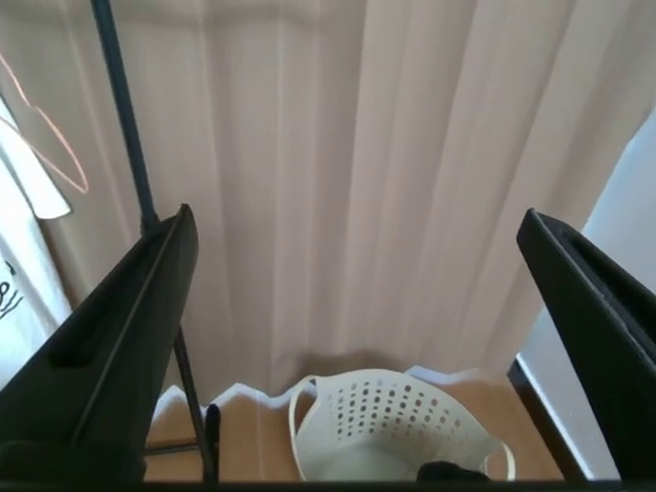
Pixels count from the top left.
Of pixel (127, 30) and pixel (539, 186), which has the smaller depth?
pixel (127, 30)

Q: distance between pixel (435, 228) and pixel (444, 51) in centimeters? Just the number.
42

What's the camera depth reading for pixel (580, 189) in centimeters? Just the number.
108

How far do you reckon pixel (580, 189) is from pixel (539, 186) in centimeters? Just the number.
11

Please tell me whether pixel (391, 223) or pixel (444, 51) is farther from the camera.
pixel (391, 223)

What distance separates pixel (391, 223) from pixel (422, 459) in centimeters? Just the number.
67

